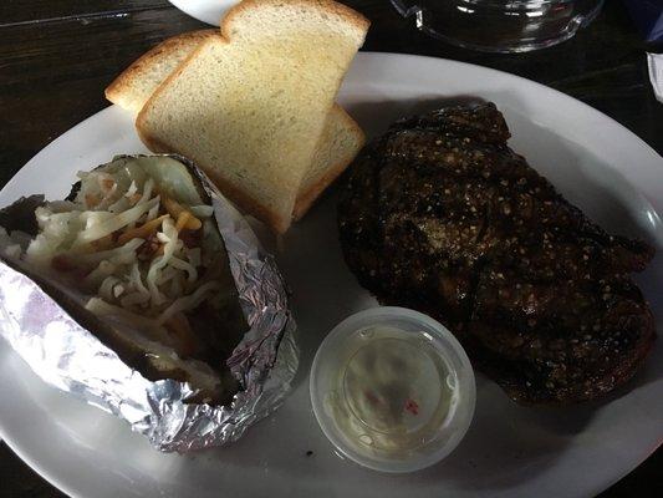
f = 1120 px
- how far is it the clear plastic cup at (392, 390) to the grilled ribeye steak at (495, 258)
I need it in inches. Tell me briefly.
- It's about 2.7 inches.
- width of the clear plastic cup at (392, 390) in inches? Tell me briefly.
- Something like 2.7 inches.
- Let me know the depth of the grilled ribeye steak at (495, 258). I need it in inches. Tell me briefly.
- I'd say 17.8 inches.
